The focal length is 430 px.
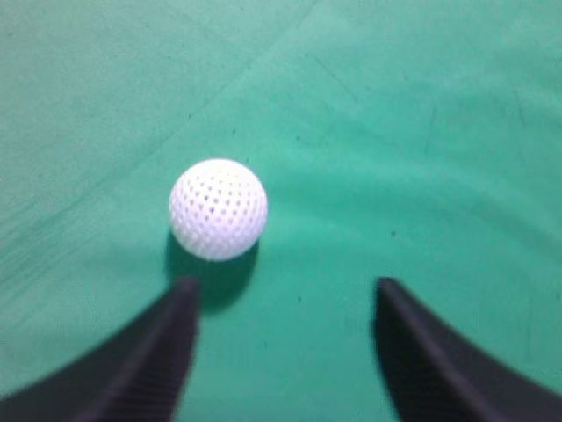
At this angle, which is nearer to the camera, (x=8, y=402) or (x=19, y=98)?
(x=8, y=402)

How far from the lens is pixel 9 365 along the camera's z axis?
0.185 metres

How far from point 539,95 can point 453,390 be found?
193mm

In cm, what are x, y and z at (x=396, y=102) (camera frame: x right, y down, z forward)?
(5.5, -4.5, 20.7)

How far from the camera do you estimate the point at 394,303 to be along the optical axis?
0.328 feet

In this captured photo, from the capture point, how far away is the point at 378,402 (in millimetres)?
199

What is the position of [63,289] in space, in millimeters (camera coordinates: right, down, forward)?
(-94, 40, 189)

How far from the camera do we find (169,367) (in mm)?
90

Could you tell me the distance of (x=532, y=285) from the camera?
0.683 feet

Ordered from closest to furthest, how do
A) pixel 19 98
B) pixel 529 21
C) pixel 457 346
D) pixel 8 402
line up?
pixel 8 402 → pixel 457 346 → pixel 19 98 → pixel 529 21

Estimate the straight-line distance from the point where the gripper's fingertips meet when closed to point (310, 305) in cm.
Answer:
8.0

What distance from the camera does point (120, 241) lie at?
0.630 ft

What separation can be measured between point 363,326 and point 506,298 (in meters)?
0.070

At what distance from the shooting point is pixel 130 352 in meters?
0.079

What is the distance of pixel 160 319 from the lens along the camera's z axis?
9.1 cm

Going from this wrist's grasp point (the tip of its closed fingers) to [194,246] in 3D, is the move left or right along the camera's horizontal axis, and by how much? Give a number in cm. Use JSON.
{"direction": "left", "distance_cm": 3.4}

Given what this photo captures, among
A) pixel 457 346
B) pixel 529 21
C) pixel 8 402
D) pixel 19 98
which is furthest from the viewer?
pixel 529 21

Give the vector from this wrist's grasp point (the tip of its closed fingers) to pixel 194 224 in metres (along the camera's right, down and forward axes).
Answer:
(-0.033, -0.022, 0.033)

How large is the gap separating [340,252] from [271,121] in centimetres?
6.9

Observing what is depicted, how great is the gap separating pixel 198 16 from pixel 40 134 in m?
0.088

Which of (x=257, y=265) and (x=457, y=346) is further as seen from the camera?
(x=257, y=265)

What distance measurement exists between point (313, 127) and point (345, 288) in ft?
0.251

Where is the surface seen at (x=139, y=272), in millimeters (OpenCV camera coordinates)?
(-63, 33, 192)

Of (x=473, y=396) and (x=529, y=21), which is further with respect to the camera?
(x=529, y=21)

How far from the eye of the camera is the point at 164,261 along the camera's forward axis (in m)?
0.193

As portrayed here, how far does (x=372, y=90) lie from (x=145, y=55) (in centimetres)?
10.7

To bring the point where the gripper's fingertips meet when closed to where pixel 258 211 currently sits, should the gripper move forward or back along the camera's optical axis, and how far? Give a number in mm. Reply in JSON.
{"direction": "forward", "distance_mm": 39}
